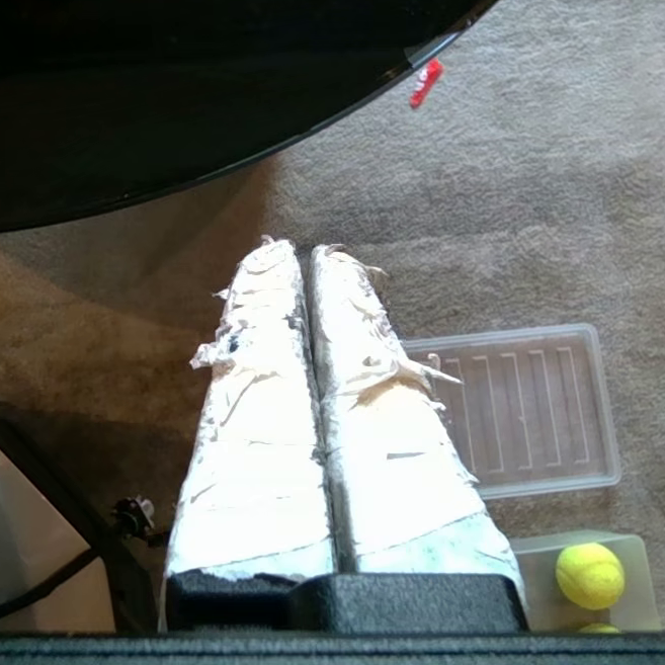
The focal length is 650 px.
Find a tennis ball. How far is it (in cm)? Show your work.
Pixel: (589, 575)
Opposite edges: (590, 543), (590, 610)
Span in pixels = 610 - 543 = 67 px
Actual span ≈ 6.8 cm
Distance = focal length × actual span / span in pixels = 650 × 6.8 / 67 = 66.0 cm
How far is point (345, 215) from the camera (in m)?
0.76
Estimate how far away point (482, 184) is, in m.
0.77
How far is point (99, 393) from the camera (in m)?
0.73
